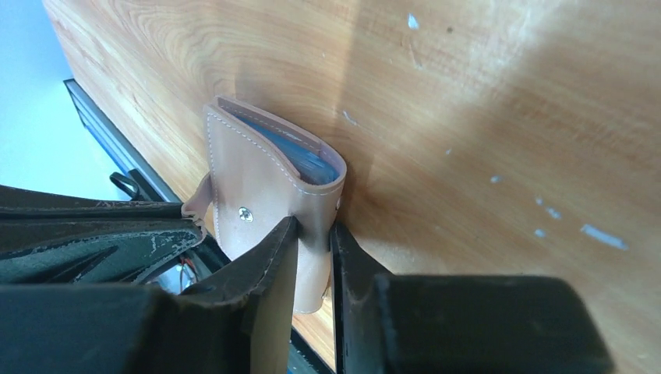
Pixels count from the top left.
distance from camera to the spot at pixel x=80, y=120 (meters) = 0.541
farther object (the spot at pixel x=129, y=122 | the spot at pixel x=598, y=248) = spot at pixel x=129, y=122
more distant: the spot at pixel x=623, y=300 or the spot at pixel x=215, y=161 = spot at pixel x=215, y=161
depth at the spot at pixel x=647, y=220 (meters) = 0.070
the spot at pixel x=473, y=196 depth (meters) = 0.097
